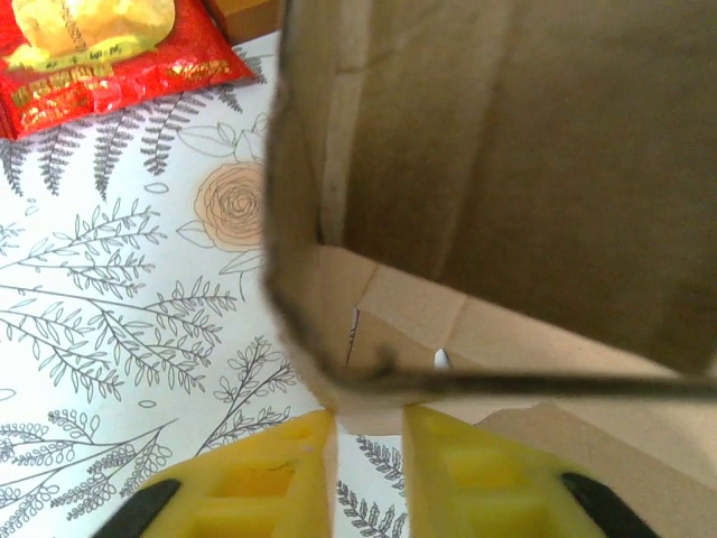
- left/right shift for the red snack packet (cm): left: 11
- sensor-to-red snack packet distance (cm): 18
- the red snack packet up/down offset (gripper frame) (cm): up: 7
